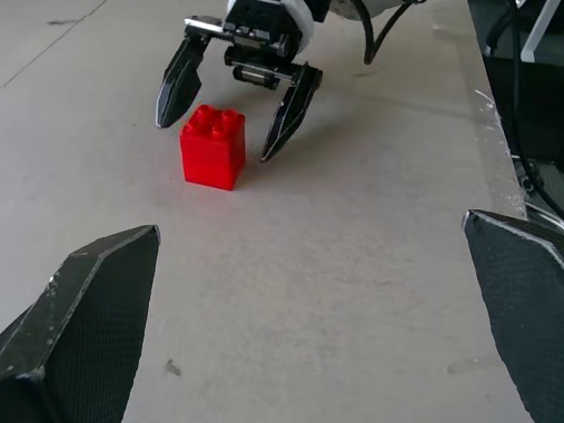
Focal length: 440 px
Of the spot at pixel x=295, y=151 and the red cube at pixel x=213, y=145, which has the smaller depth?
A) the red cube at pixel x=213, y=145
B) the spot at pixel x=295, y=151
A

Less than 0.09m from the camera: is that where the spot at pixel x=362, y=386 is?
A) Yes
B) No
B

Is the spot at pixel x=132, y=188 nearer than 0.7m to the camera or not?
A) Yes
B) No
A

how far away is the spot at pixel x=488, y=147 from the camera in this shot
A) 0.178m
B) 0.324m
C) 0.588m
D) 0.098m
B

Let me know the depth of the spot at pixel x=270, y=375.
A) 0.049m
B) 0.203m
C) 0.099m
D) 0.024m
B

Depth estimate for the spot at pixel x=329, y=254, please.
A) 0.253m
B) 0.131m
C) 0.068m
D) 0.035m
A

